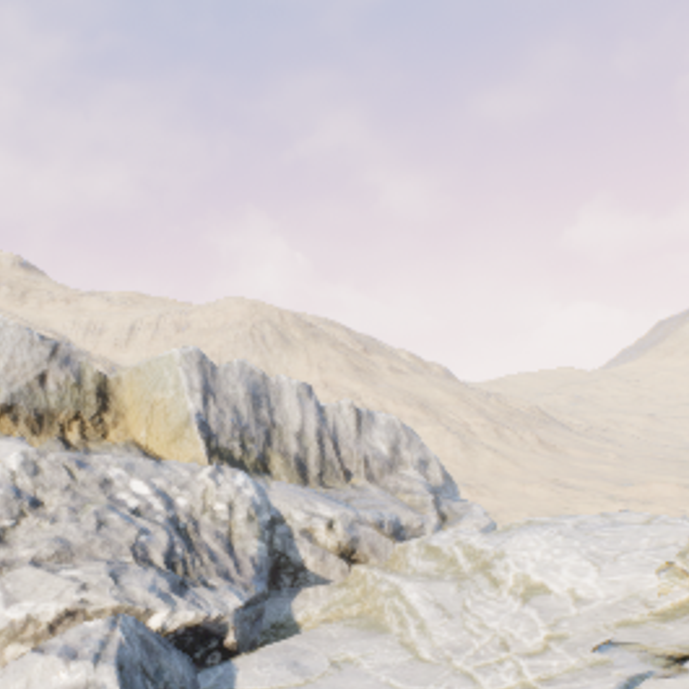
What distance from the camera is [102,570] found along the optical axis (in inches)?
504

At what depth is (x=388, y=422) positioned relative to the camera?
107 feet

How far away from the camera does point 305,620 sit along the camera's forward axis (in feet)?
56.2

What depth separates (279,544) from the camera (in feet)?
64.5

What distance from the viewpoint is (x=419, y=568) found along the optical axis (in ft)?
57.3

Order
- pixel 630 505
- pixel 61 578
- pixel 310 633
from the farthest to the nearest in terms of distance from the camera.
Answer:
pixel 630 505 → pixel 310 633 → pixel 61 578

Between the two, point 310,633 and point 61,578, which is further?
point 310,633

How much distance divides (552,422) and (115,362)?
40662 millimetres

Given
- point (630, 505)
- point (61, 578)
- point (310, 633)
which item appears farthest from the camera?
point (630, 505)

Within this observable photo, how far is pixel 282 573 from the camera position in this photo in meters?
19.3

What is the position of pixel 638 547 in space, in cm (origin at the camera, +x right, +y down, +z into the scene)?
(498, 361, 1495)

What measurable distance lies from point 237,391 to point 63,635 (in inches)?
600

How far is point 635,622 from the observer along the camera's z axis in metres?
12.1

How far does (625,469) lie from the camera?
65.1m

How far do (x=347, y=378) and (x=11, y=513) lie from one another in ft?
192

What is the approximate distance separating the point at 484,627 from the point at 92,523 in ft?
23.0

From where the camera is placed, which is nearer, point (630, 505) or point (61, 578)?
point (61, 578)

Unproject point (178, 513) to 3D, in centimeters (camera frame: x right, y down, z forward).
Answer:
(-353, 358, 1699)

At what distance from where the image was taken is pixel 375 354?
82537 mm

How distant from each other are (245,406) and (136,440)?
3466 mm

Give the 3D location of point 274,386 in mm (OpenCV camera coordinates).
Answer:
(-2373, 1472, 27263)

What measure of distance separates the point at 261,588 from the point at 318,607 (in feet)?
6.39
